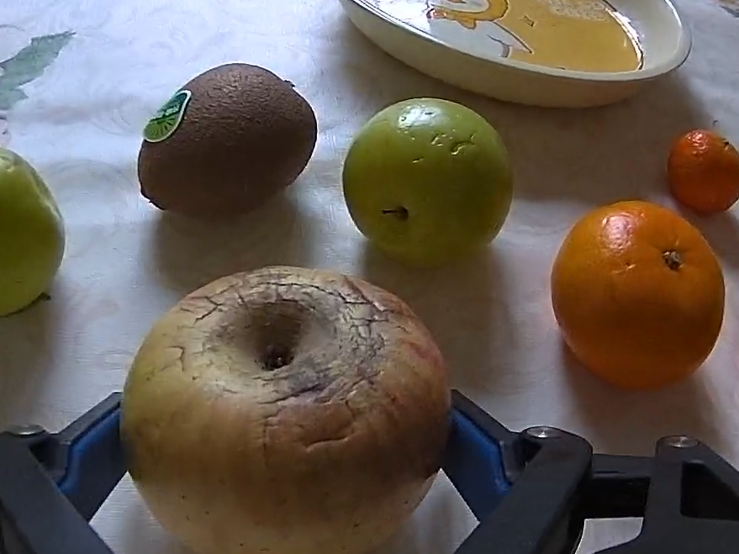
- After exchanging the two side halves of this picture, would the left half contain the kiwi?
= no
- Which direction, left or right, would you tug the kiwi to get it farther from the middle of the image?
= left
